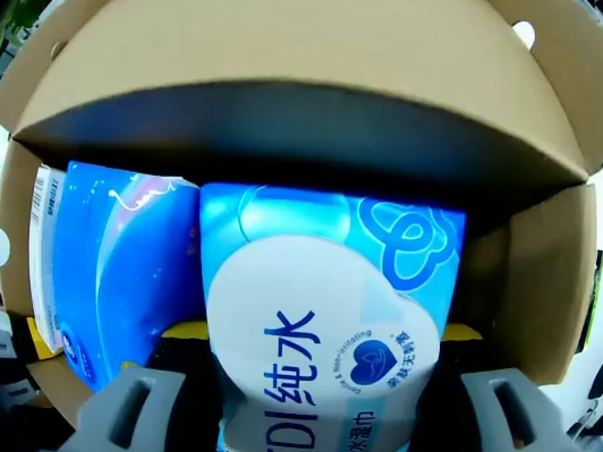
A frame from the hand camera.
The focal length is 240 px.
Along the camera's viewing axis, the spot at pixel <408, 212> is 0.065 m out.
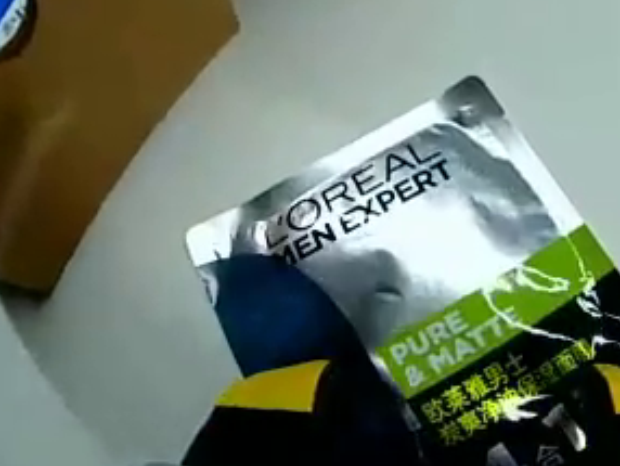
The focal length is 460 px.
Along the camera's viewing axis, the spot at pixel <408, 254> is 0.140 m out.
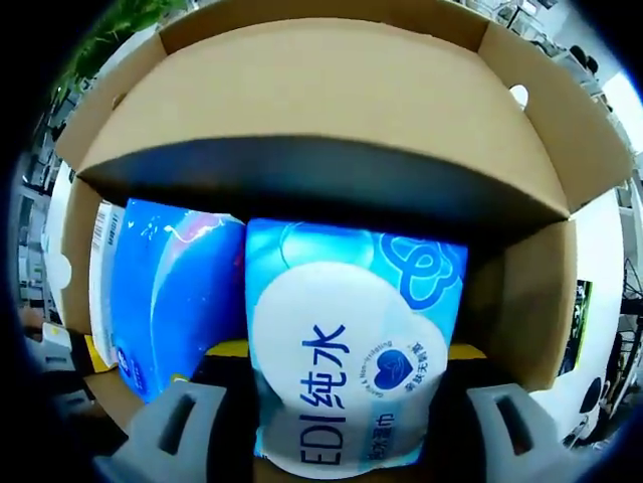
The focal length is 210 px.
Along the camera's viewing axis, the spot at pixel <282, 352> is 0.064 m out.
